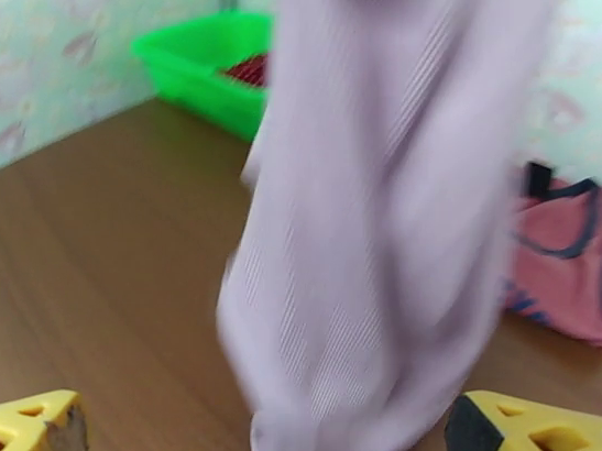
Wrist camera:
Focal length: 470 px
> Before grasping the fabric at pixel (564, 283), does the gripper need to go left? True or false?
False
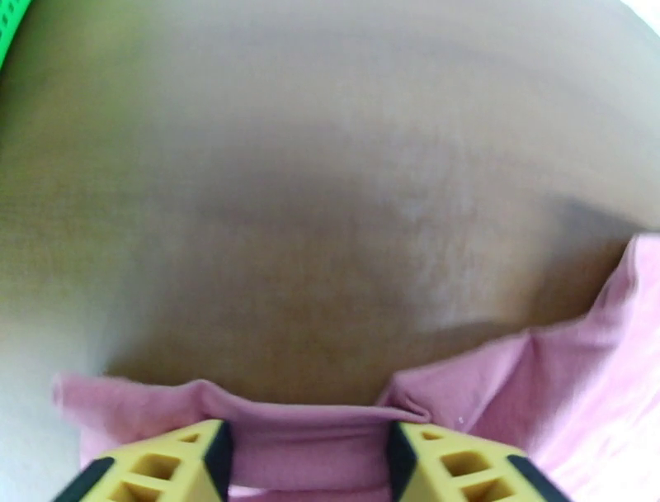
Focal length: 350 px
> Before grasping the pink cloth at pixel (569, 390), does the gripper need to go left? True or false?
False
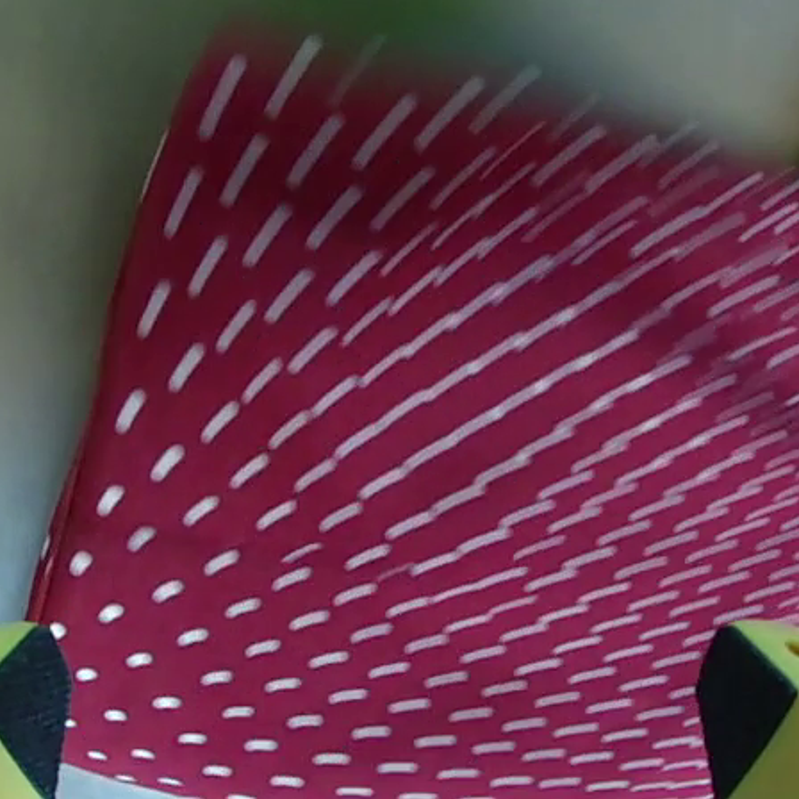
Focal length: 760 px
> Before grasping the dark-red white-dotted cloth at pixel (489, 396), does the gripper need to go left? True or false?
False
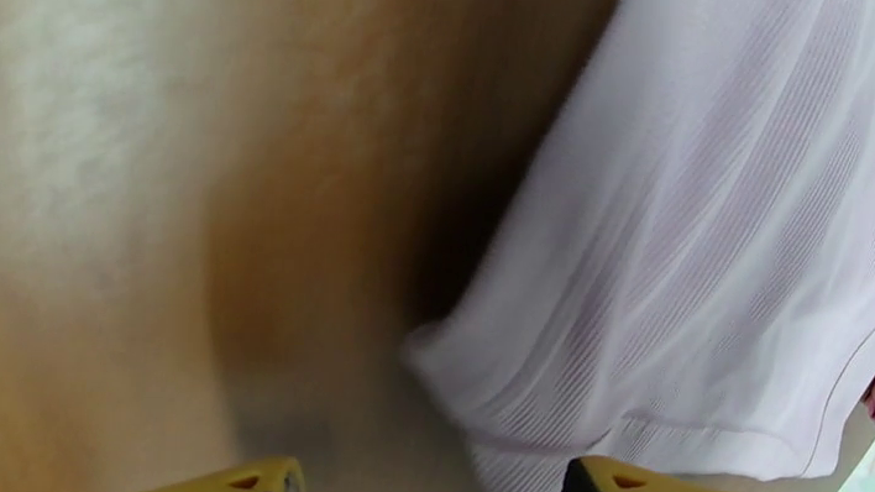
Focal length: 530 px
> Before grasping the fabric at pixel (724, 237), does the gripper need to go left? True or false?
False
